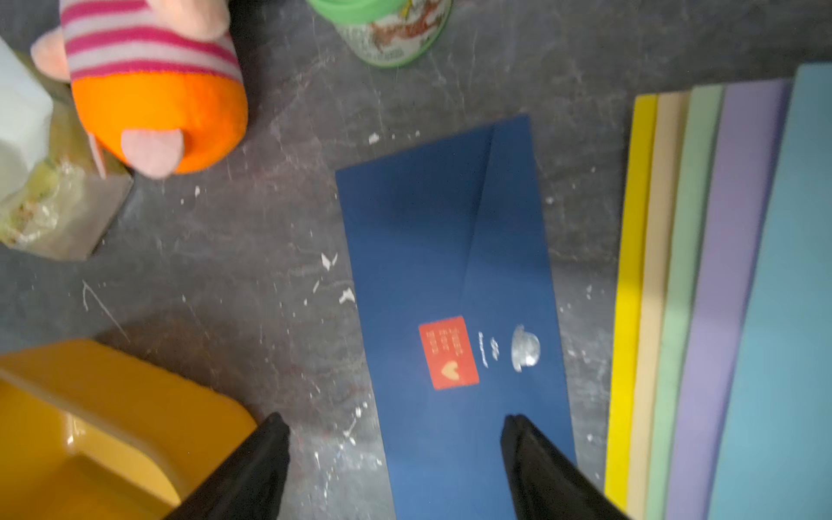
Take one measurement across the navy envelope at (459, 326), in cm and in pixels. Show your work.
True span ≈ 11.1 cm
Opposite edges: (363, 342), (556, 311)
Span in pixels = sqrt((556 - 363)^2 + (342 - 311)^2) = 195 px
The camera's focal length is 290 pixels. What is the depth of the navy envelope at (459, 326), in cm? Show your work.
Distance = focal length * true span / span in pixels = 290 * 11.1 / 195 = 16.5 cm
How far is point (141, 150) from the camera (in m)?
0.137
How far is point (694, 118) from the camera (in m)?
0.125
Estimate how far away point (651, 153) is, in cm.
13.3
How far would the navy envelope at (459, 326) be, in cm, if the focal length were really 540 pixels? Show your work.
Distance = focal length * true span / span in pixels = 540 * 11.1 / 195 = 30.7 cm
